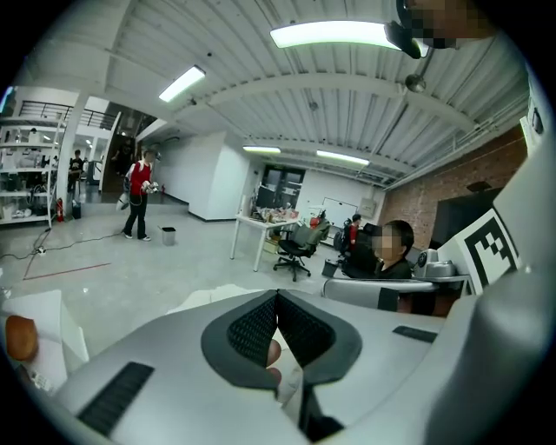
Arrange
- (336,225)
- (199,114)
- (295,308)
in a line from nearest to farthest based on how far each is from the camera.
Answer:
(295,308) < (199,114) < (336,225)

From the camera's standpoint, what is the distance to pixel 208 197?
3.531 m

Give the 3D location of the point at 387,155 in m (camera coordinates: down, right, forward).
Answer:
(-1.662, 2.574, 2.348)

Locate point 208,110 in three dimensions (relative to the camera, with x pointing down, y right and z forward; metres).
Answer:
(-2.633, -1.555, 2.256)

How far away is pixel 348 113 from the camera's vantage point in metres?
1.661

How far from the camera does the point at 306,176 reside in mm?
4484

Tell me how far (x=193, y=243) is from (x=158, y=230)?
880 mm

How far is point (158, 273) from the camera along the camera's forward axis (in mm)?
1196

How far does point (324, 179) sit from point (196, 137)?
461.4 centimetres

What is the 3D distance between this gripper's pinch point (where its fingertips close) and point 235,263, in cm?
208.5

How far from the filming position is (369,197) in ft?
12.559

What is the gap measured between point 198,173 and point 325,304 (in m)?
4.641

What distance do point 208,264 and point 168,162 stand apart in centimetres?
520.9

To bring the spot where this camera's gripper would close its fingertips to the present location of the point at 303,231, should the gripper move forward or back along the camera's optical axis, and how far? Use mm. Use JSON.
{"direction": "forward", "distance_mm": 2066}

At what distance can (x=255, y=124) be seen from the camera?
9.228ft

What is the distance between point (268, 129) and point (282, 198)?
238.8 centimetres

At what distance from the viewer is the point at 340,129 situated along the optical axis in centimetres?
221.0

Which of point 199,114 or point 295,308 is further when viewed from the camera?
point 199,114

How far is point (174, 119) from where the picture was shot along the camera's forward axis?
8.170ft

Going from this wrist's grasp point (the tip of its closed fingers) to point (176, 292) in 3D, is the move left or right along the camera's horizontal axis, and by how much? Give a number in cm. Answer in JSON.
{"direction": "left", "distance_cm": 102.9}

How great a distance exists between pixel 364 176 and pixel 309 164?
1.876 meters

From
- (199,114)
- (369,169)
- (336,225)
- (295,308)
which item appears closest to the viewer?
(295,308)

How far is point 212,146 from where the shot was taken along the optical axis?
3.393 metres

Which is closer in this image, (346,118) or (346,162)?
(346,118)

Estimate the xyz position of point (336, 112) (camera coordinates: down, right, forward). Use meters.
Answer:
(-1.948, 1.012, 1.749)

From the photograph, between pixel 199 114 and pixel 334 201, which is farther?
pixel 334 201

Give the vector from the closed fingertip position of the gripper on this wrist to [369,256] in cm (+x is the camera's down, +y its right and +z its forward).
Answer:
(40.9, 138.7, 164.1)
